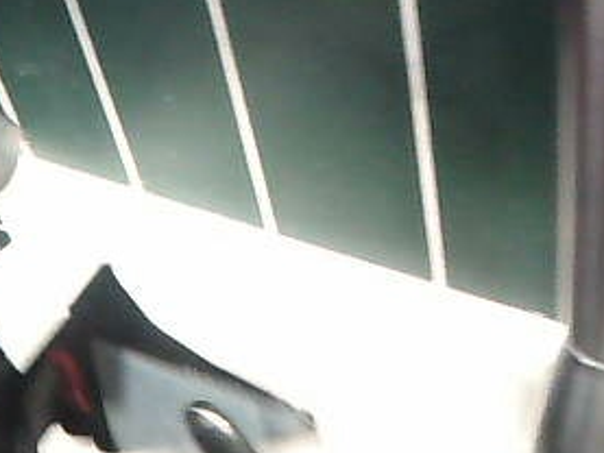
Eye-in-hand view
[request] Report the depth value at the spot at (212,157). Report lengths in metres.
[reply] Close to 0.405 m.
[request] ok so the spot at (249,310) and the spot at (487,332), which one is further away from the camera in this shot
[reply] The spot at (249,310) is the farther one.
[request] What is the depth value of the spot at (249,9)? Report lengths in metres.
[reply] Somewhere near 0.342 m.
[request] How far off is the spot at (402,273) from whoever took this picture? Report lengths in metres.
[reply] Roughly 0.379 m from the viewpoint.
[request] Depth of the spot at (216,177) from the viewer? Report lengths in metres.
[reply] Its depth is about 0.412 m.
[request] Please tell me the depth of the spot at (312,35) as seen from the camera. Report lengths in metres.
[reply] Looks like 0.332 m.
